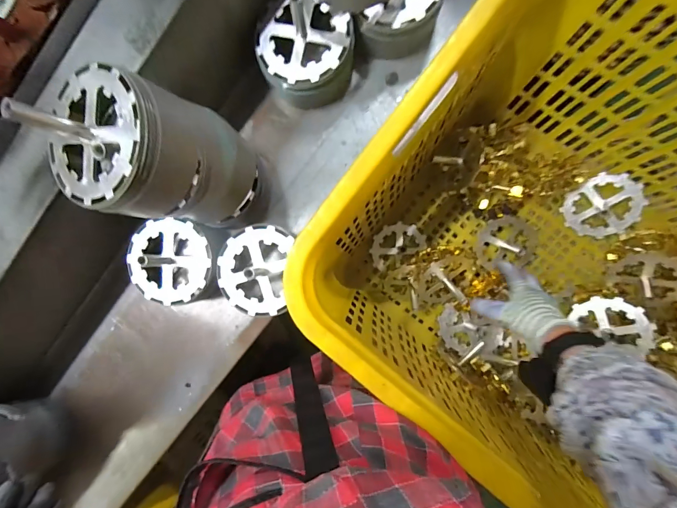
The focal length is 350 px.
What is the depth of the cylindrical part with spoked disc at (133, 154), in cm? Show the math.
Edges: (3, 100), (258, 220)
True span ~ 32.5 cm
Span in the image = sqrt((258 - 3)**2 + (220 - 100)**2) = 282 px
Depth = focal length * true span / span in the image = 350 * 32.5 / 282 = 40.3 cm
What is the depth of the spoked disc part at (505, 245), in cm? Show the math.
Edges: (475, 242), (537, 242)
True span ~ 12.5 cm
Span in the image = 537 - 475 = 62 px
Depth = focal length * true span / span in the image = 350 * 12.5 / 62 = 70.6 cm
